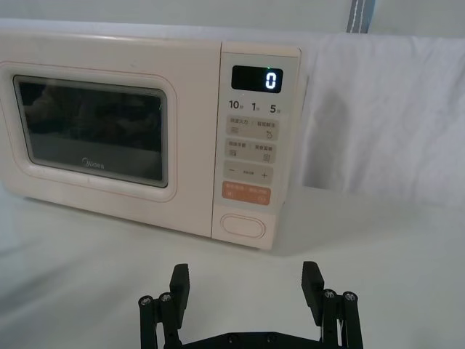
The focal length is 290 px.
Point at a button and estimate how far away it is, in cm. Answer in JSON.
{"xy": [236, 225], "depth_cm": 36.1}
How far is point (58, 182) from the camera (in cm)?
41.4
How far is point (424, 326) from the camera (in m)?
0.294
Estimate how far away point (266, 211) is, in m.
0.345
